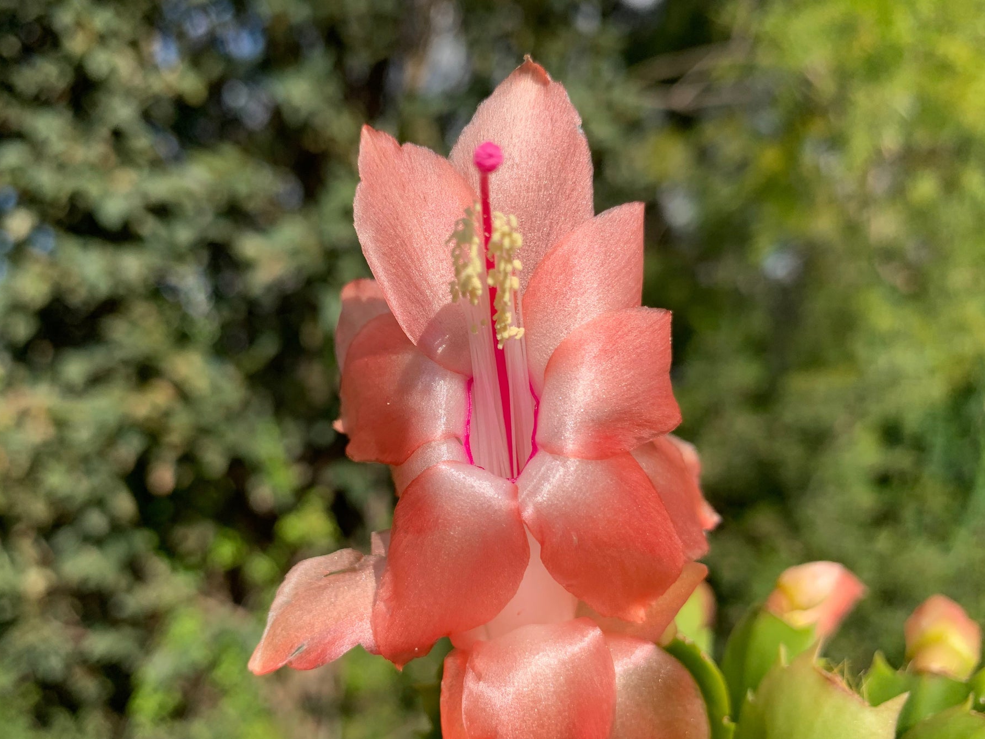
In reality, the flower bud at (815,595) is 0.9cm wide.
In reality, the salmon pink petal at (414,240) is 1.1cm wide.
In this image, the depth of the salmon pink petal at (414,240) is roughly 7.8cm.
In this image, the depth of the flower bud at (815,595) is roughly 10.3cm.
